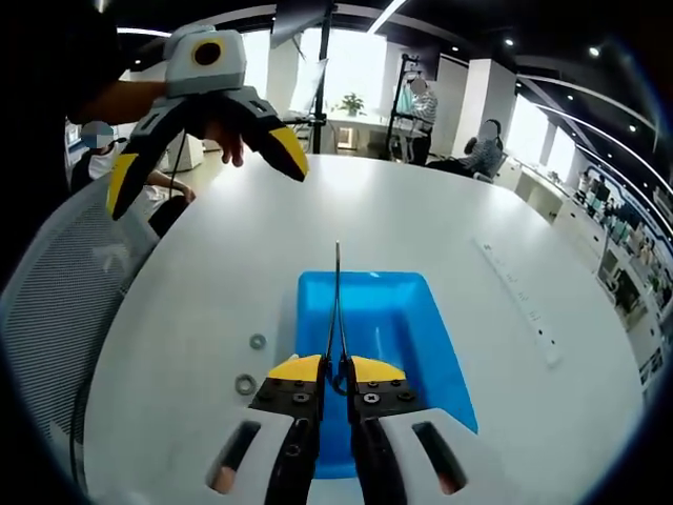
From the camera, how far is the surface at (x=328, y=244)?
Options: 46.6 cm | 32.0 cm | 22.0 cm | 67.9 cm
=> 32.0 cm
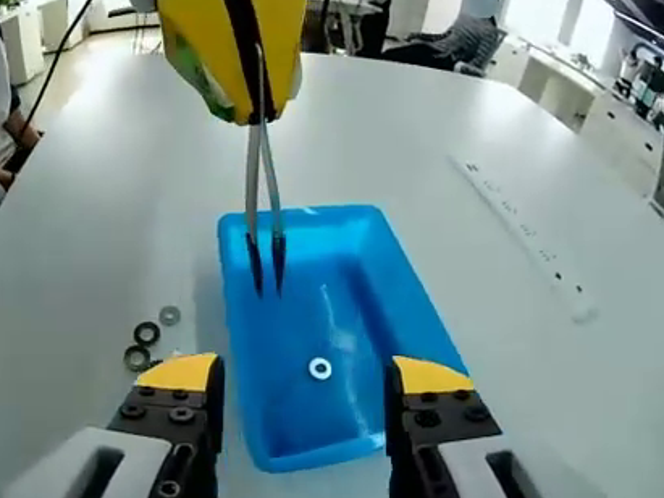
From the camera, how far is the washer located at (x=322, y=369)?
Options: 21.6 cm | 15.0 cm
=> 21.6 cm
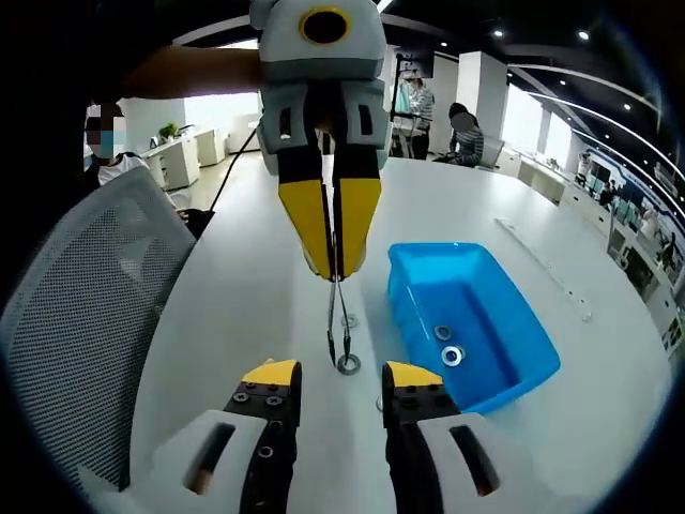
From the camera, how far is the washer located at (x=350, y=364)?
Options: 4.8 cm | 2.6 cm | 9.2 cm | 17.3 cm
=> 17.3 cm
